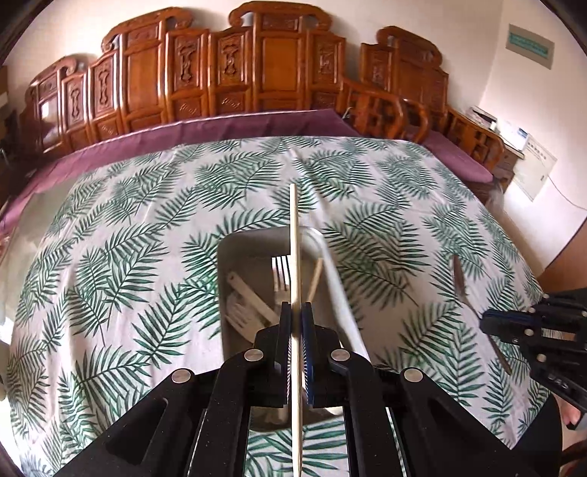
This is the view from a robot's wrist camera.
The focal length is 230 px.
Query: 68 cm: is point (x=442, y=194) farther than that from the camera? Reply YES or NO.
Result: NO
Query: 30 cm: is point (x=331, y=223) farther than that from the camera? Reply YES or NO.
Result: YES
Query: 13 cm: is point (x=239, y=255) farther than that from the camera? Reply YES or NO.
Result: YES
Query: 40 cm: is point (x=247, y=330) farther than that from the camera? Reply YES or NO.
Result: NO
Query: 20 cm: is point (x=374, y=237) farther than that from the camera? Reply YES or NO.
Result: YES
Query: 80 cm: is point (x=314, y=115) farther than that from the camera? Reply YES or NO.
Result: YES
